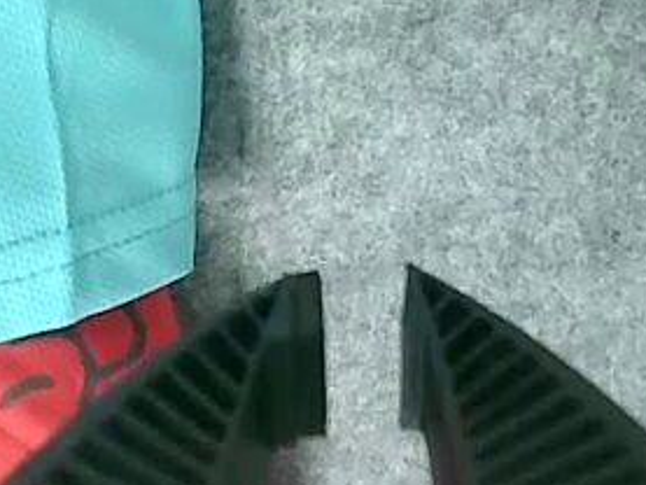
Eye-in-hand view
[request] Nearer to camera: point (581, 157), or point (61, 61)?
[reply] point (61, 61)
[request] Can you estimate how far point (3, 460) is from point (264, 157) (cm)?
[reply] 8
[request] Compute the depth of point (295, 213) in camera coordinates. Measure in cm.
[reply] 25
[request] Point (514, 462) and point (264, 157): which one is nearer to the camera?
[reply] point (514, 462)
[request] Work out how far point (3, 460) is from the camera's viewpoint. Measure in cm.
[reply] 21
